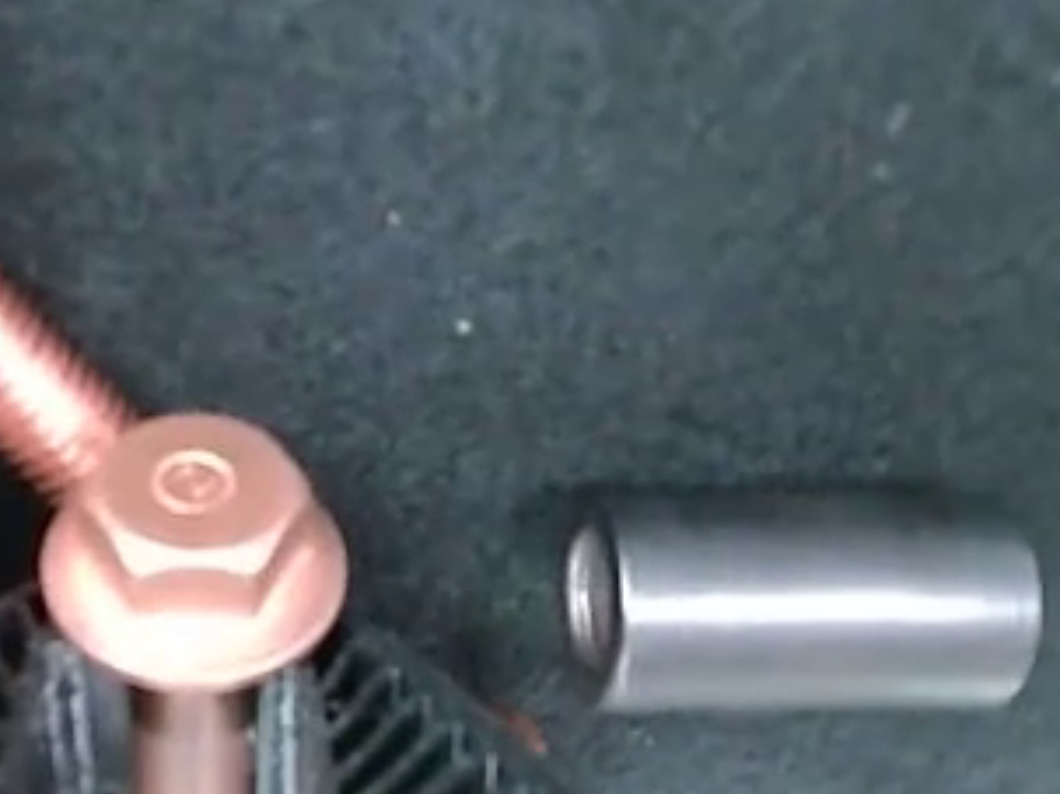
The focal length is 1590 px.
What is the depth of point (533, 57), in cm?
10.9
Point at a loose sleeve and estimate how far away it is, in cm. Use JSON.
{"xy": [816, 606], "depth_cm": 11.8}
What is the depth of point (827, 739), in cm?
13.7
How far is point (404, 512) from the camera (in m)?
0.126
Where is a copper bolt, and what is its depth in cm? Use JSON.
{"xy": [197, 557], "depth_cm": 10.4}
